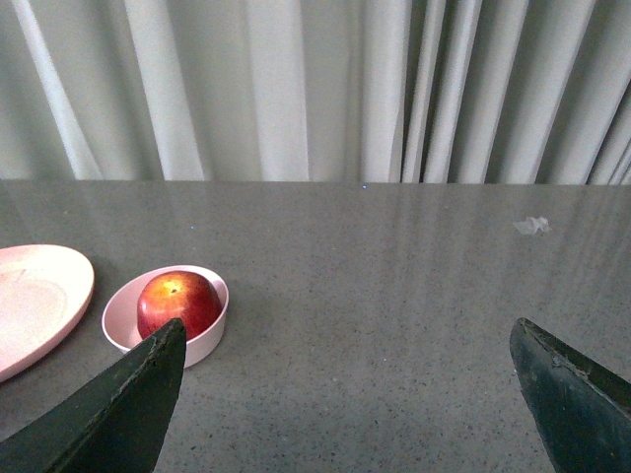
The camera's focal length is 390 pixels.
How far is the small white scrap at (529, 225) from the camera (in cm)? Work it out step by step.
Actual size ~ 5.3 cm
Edge pixels: (514, 225), (548, 225)
Size in pixels = 548 - 514 = 34 px
Distance from the camera = focal length * actual size / size in pixels = 390 * 5.3 / 34 = 60.8 cm
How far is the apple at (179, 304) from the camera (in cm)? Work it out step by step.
Actual size ~ 7.8 cm
Edge pixels: (137, 303), (222, 307)
Size in pixels = sqrt((222 - 137)**2 + (307 - 303)**2) = 85 px
Distance from the camera = focal length * actual size / size in pixels = 390 * 7.8 / 85 = 35.8 cm
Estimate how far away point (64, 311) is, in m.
0.44
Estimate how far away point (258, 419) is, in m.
0.33
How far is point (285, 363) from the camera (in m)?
0.38
